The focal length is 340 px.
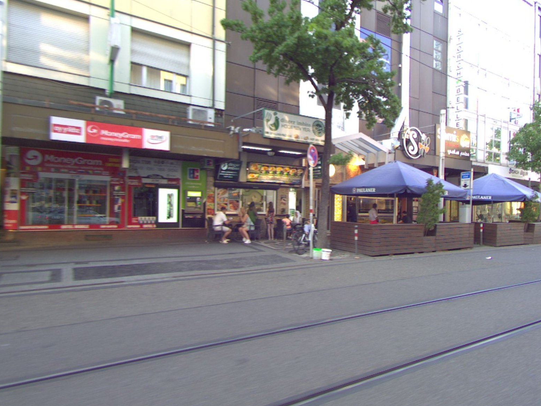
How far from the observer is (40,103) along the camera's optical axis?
29.5 ft

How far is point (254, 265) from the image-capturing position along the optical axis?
891 cm

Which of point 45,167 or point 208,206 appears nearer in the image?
point 45,167

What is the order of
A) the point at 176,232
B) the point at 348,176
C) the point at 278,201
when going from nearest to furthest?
the point at 176,232 < the point at 278,201 < the point at 348,176

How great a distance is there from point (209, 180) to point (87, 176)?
14.1ft

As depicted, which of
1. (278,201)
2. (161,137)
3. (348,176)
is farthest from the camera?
(348,176)

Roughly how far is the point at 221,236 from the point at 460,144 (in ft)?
45.0

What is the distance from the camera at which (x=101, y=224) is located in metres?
11.8

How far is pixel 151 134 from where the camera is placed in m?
10.1

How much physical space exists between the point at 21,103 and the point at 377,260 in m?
10.1

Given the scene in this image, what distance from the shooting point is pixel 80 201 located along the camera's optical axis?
37.9 ft

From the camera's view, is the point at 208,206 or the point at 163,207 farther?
the point at 208,206

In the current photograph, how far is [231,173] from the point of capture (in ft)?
45.7

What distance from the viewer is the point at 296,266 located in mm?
8740

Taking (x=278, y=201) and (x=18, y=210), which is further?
(x=278, y=201)

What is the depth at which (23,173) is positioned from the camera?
35.1 ft

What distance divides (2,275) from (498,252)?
47.6 feet

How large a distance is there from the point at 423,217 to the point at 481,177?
8.33 meters

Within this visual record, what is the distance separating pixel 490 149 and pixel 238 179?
20069mm

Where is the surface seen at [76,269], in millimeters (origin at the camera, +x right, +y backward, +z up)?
(-4320, -7710, -1416)

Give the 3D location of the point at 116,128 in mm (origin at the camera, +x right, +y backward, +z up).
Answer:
(-4265, -9620, 1978)

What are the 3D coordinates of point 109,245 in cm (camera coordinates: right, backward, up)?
(-499, -1076, -127)

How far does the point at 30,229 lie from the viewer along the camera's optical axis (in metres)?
10.8
